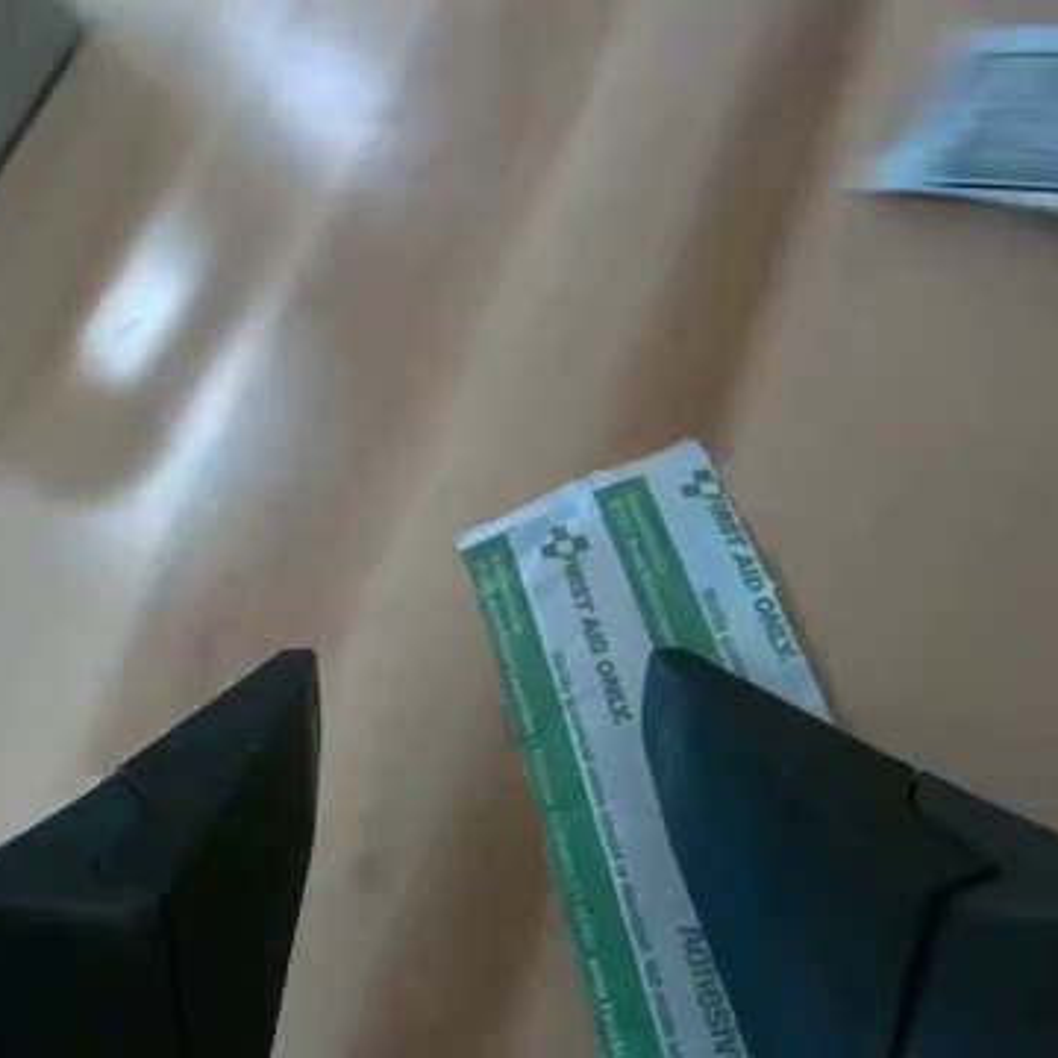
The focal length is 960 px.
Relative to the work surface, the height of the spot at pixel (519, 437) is 0.0 centimeters.
